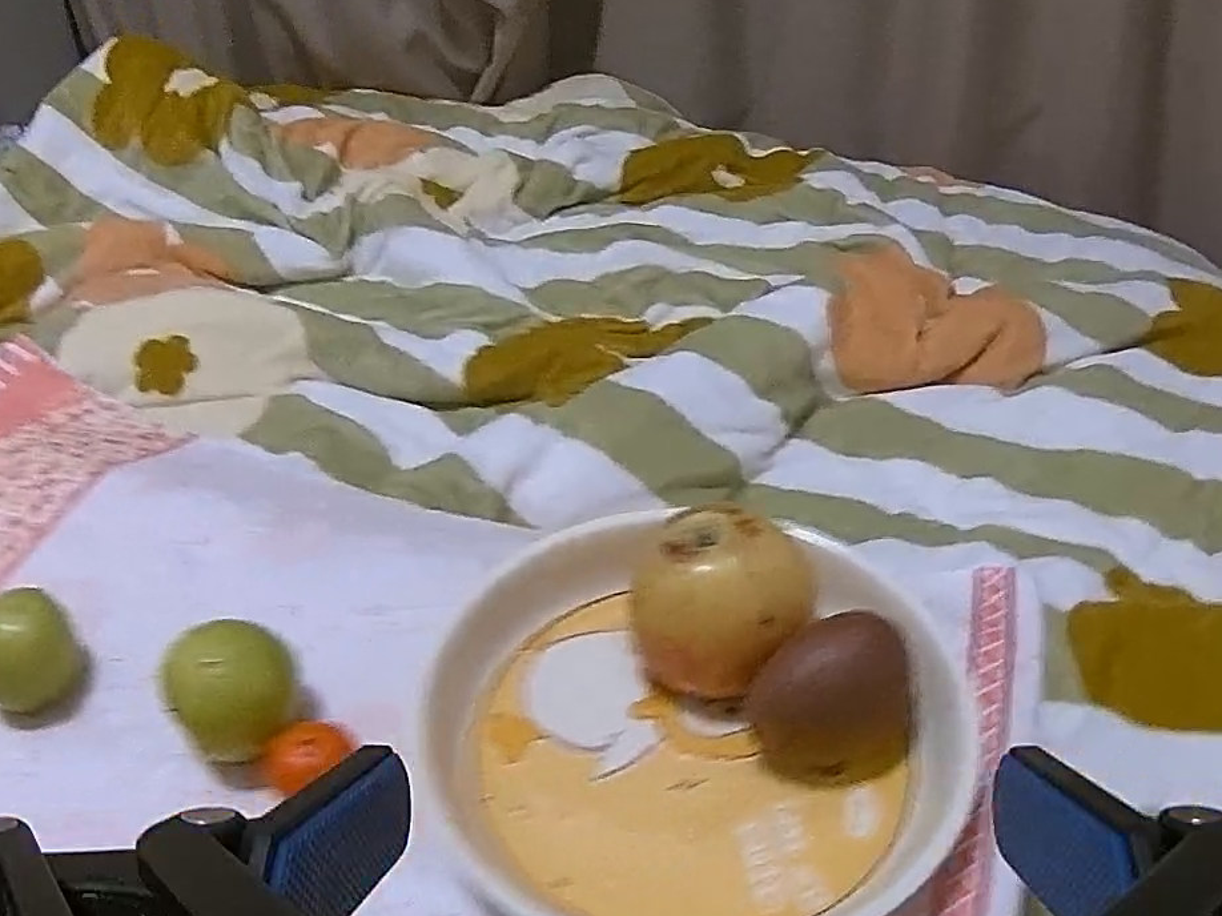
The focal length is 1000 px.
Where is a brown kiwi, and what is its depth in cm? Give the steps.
Pixel: (831, 692)
Edge pixels: (746, 696), (911, 696)
Apparent size = 911 − 746 = 165 px
Physical size ≈ 5.8 cm
Distance from the camera = focal length × physical size ÷ apparent size = 1000 × 5.8 ÷ 165 = 35.2 cm
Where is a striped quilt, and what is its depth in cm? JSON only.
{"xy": [550, 308], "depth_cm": 97.0}
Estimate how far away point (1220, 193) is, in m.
1.25
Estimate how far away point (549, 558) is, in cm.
39.8
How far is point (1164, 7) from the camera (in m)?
1.13
